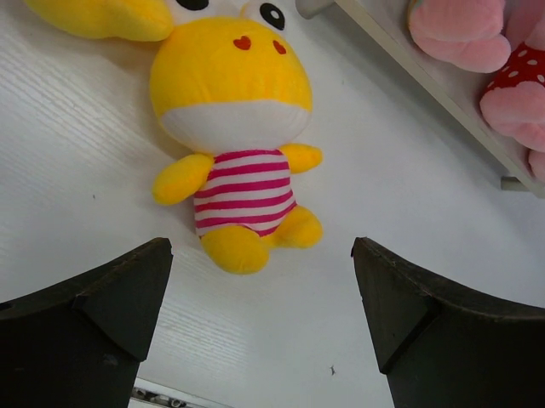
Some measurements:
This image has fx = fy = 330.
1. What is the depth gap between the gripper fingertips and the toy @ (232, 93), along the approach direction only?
Roughly 10.3 cm.
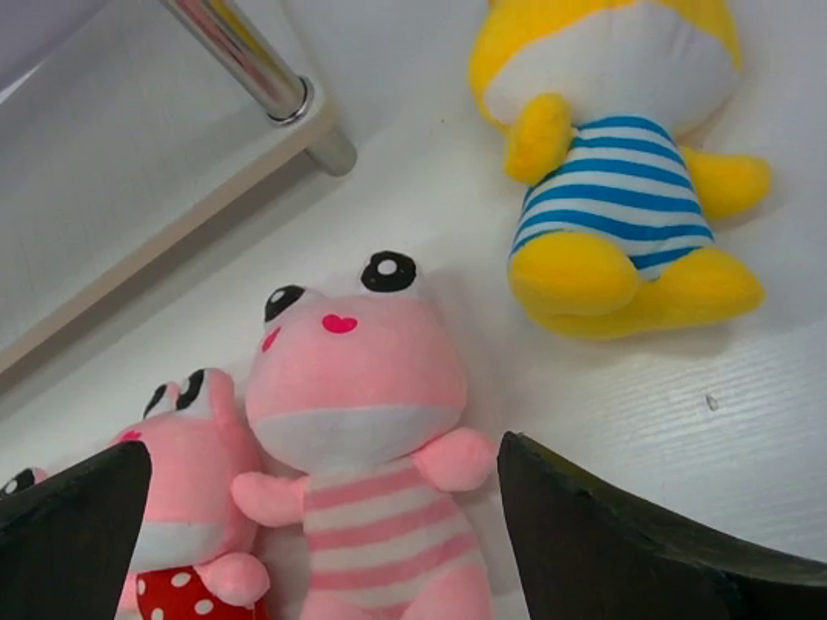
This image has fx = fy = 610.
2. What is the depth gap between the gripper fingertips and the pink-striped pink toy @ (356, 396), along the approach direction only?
Roughly 7.9 cm.
